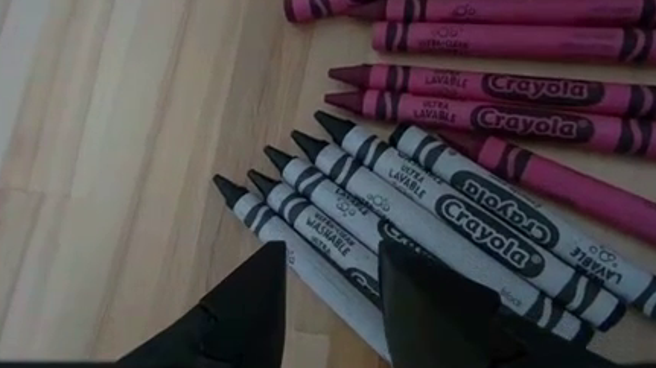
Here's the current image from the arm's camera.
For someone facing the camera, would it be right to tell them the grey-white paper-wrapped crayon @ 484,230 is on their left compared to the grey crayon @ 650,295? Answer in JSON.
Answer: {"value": "no"}
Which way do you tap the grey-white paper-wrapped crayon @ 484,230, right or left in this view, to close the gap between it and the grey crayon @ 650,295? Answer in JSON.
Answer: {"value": "right"}
